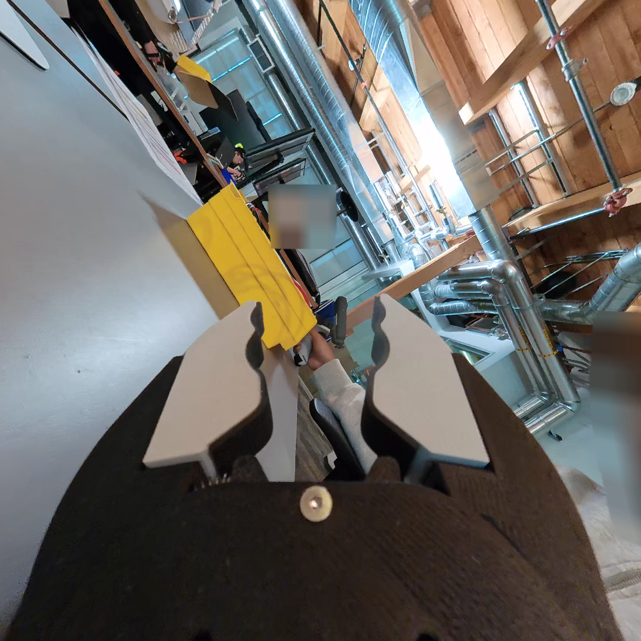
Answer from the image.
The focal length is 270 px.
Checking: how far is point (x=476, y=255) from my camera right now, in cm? ~334 cm
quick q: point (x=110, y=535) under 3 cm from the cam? no
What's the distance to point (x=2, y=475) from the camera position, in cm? ~8 cm
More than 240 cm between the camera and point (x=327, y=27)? yes
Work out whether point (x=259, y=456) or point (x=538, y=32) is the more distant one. point (x=538, y=32)
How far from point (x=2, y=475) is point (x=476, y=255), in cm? ~393 cm
